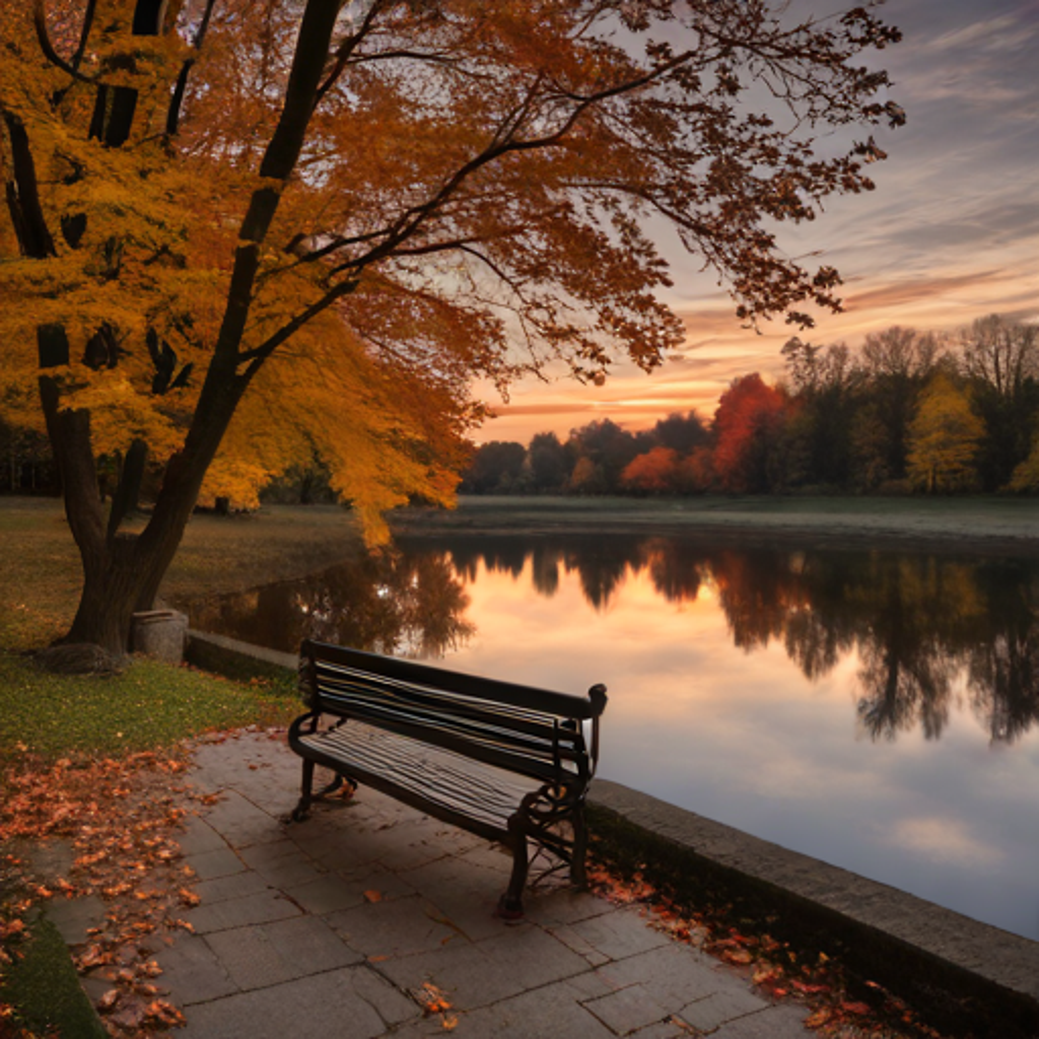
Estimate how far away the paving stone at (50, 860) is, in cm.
468.4
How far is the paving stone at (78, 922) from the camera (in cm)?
402.7
